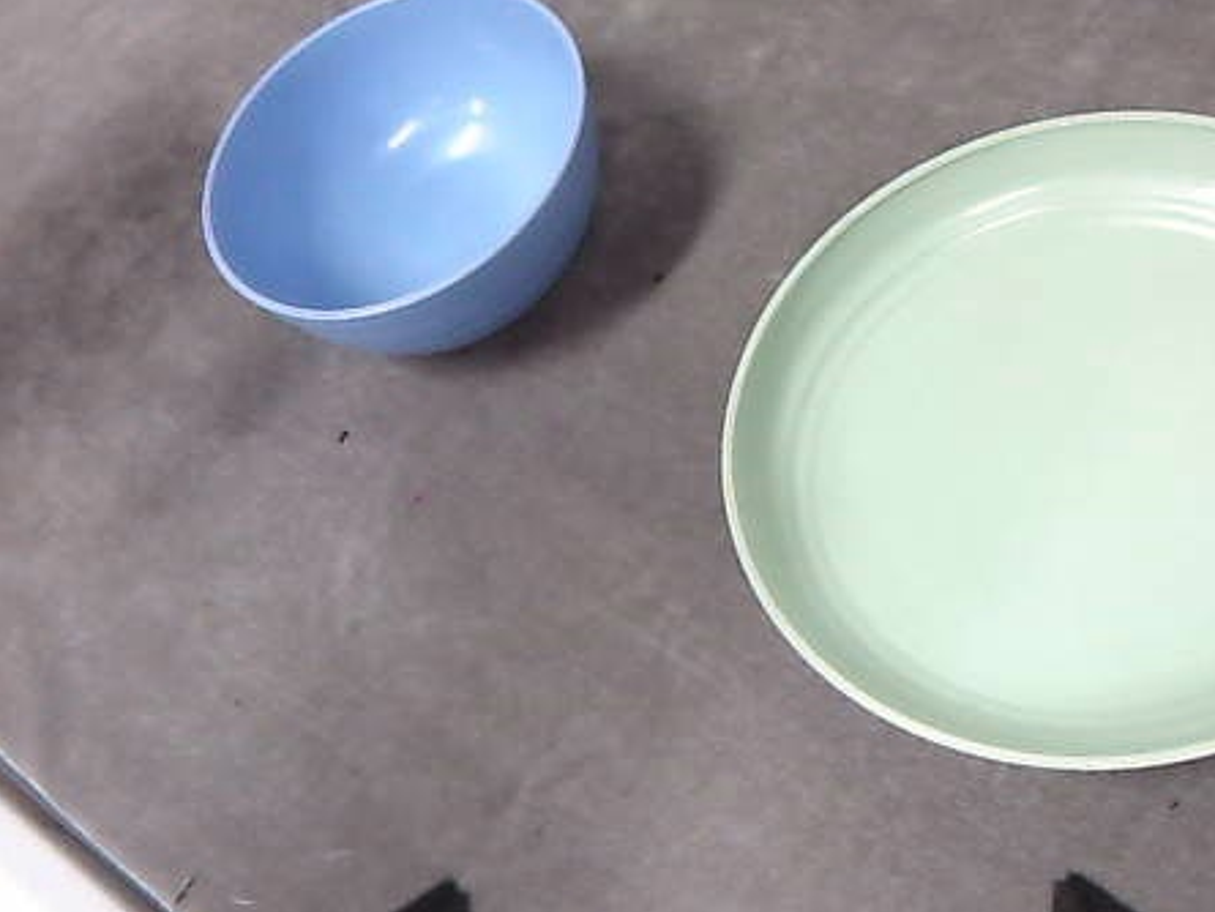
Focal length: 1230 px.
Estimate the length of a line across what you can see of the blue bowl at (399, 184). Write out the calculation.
Real span ≈ 13.3 cm
Edge pixels: (203, 214), (594, 136)
Span in the image = sqrt((594 - 203)^2 + (214 - 136)^2) = 399 px
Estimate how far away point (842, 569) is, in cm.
35.2
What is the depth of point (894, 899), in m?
0.319
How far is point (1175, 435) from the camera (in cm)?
34.4
